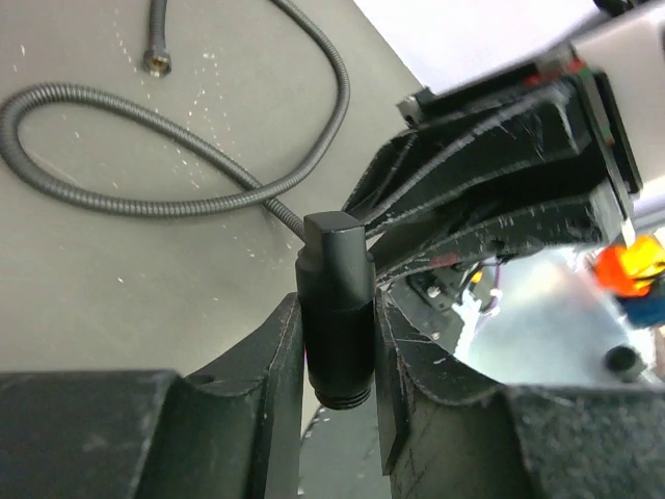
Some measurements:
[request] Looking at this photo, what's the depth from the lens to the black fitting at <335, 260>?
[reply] The black fitting at <335, 260> sits about 12.1 centimetres away.
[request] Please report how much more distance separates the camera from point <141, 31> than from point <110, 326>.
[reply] Point <141, 31> is farther by 10.2 centimetres.
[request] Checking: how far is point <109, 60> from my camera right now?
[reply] 35.5 centimetres, roughly.
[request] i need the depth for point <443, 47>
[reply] Around 65.9 centimetres.
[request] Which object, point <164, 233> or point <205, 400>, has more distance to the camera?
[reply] The farther one is point <164, 233>.
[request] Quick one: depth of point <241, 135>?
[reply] 41.3 centimetres or so.
